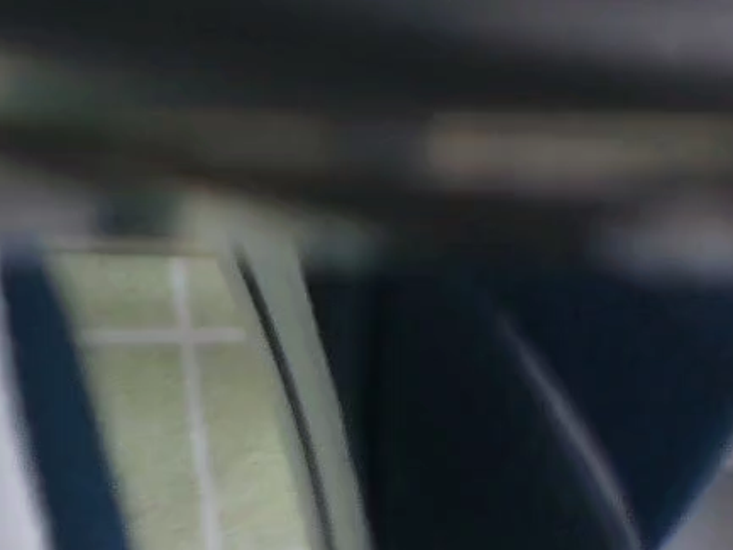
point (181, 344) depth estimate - 25.9 cm
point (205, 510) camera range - 25.1 cm
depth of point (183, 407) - 25.5 cm
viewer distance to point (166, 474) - 25.0 cm
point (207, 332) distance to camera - 26.1 cm
